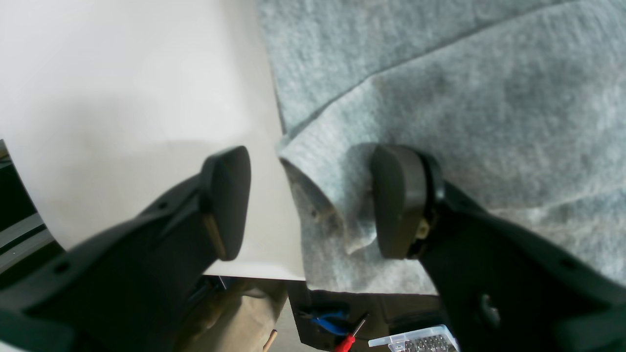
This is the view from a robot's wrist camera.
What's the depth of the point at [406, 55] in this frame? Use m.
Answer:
0.115 m
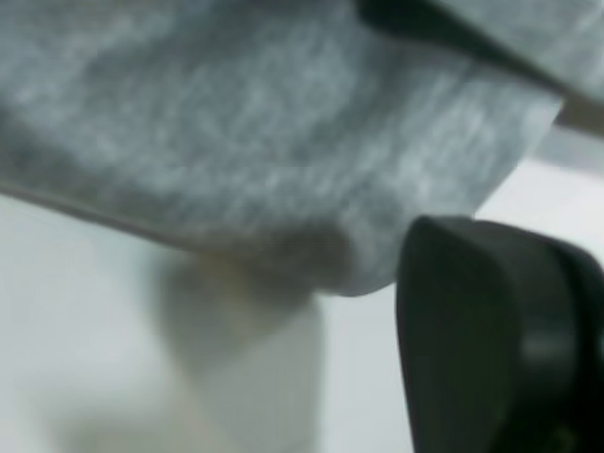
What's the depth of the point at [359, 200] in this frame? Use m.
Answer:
0.149 m
